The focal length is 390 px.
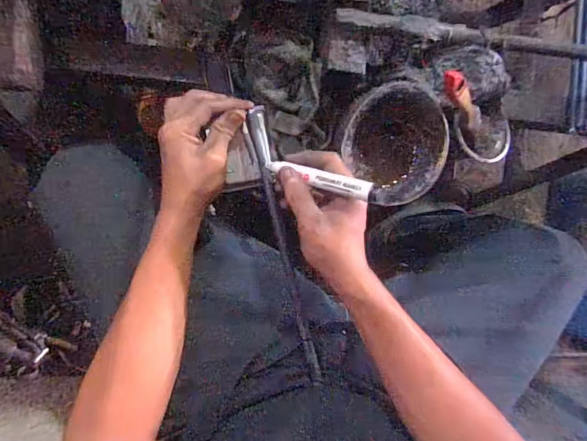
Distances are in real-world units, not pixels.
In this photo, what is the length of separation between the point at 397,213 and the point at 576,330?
61.7cm

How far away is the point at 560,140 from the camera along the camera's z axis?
76.6 centimetres

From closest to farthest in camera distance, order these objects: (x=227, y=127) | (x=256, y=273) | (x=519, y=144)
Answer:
(x=227, y=127) → (x=256, y=273) → (x=519, y=144)

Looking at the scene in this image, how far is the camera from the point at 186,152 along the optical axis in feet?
1.231

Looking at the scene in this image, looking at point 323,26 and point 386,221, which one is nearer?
point 323,26

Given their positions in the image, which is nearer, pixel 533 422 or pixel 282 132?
pixel 282 132

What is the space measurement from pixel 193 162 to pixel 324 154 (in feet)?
0.413

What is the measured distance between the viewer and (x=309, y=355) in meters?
0.442

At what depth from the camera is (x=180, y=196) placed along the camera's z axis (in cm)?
37.8

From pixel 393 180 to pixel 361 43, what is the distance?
154mm

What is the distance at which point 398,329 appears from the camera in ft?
1.218

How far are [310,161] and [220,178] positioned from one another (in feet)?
0.292

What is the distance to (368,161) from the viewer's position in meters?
0.454

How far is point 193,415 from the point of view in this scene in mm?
393

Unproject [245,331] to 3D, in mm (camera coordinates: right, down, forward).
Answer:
(-54, 125, 441)

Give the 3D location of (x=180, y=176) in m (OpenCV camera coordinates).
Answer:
(-0.109, -0.042, 0.378)

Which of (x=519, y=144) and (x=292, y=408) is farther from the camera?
(x=519, y=144)

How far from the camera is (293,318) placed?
0.452m

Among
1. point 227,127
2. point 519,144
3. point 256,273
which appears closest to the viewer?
point 227,127

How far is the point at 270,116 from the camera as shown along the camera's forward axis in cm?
42.8

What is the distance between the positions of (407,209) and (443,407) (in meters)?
0.595

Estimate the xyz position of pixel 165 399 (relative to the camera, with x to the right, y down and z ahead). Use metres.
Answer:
(-0.124, 0.173, 0.381)

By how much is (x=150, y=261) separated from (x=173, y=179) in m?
0.081
